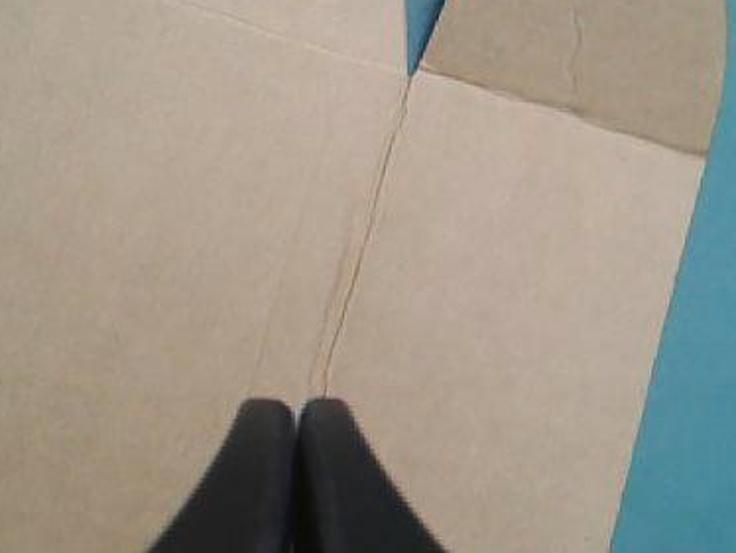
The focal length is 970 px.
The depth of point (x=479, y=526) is 31.0 cm.
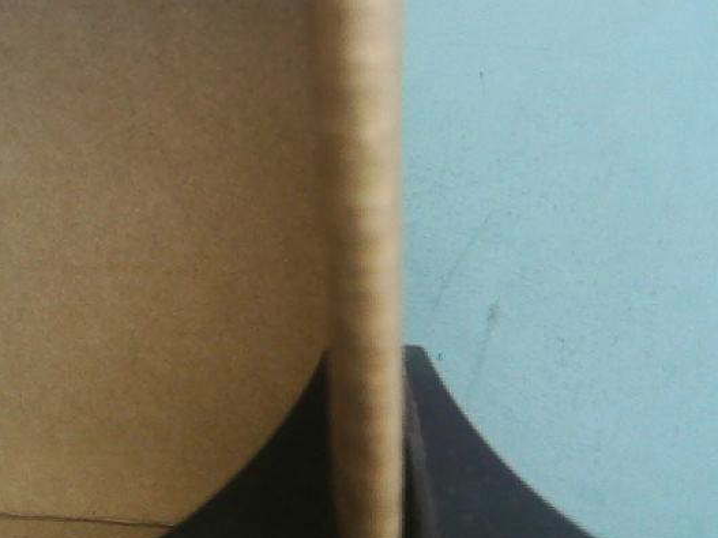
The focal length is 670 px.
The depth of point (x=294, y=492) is 7.7 cm.
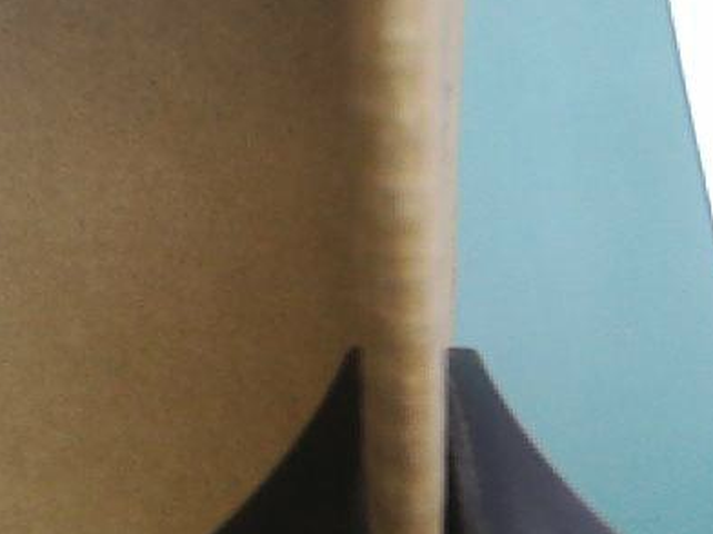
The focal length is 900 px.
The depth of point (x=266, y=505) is 8.4 cm.
